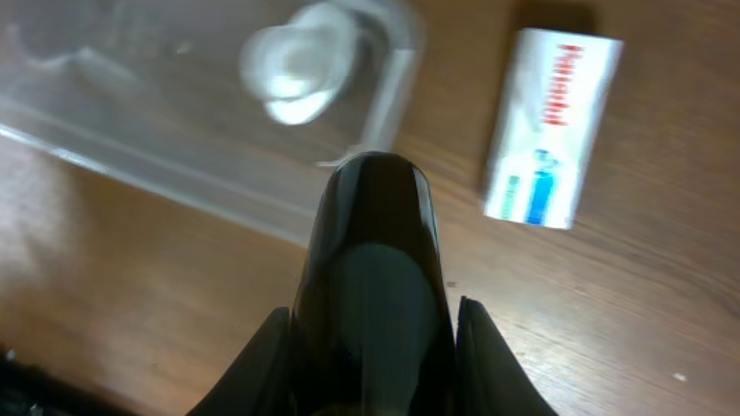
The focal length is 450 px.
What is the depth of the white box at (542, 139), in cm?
27.6
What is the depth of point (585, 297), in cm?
32.5
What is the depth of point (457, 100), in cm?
30.6
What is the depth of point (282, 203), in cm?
34.6
